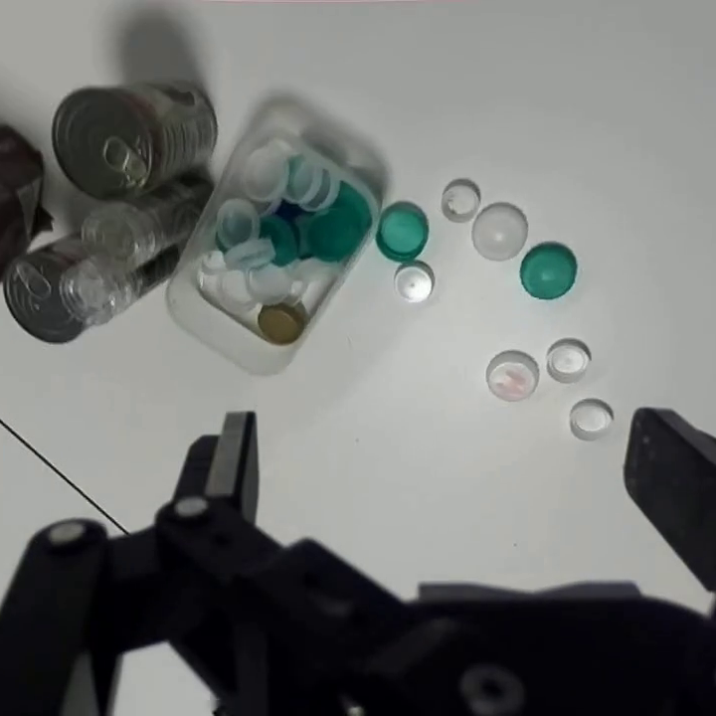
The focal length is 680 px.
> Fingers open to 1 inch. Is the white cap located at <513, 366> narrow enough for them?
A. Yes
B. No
B
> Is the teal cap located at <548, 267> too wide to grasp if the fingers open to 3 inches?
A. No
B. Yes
A
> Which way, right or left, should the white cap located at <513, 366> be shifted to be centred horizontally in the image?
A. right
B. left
B
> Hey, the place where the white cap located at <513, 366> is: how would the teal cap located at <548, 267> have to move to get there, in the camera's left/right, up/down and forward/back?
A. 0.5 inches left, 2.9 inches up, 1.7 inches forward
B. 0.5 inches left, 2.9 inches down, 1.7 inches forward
B
